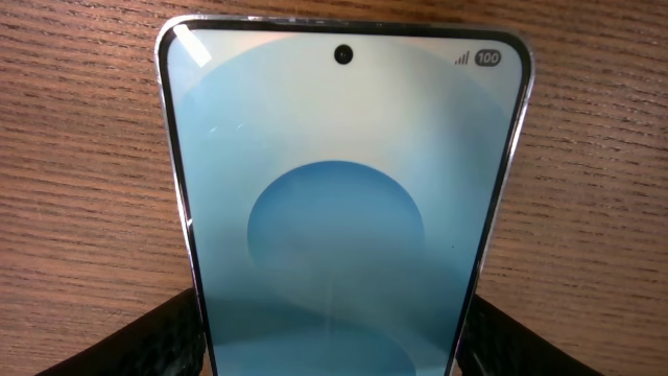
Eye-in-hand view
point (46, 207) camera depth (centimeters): 9
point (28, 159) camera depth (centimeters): 8
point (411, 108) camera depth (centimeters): 6
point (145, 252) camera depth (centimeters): 9
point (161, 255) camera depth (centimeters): 9
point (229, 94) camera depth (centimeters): 6
